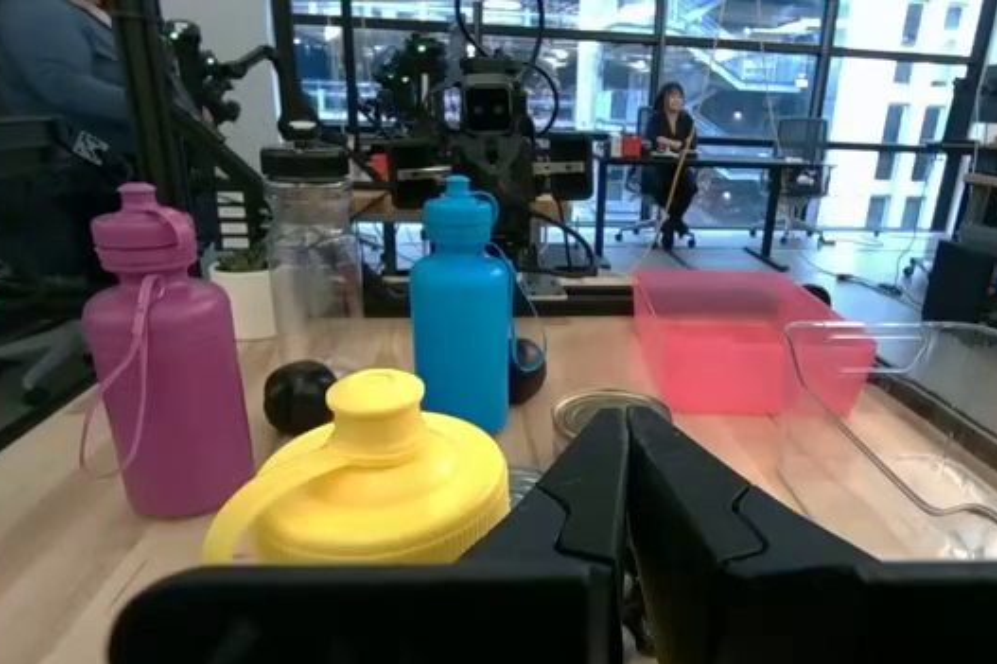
> If someone wants to set a spoon beside the yellow bottle at [377, 460] on the same side as the gripper, which side, left or right, in the camera's view should they use?
right
> Is it false that the cap at [460, 214] is closer to the camera than the yellow bottle at [377, 460]?
yes
> Scanning this photo from bottom to top, which do you reach first, the cap at [460, 214] or the yellow bottle at [377, 460]?
the yellow bottle
> Suppose a haze effect is added that grows stronger toward the top of the picture; which of the yellow bottle at [377, 460] or the cap at [460, 214] looks hazier?
the cap
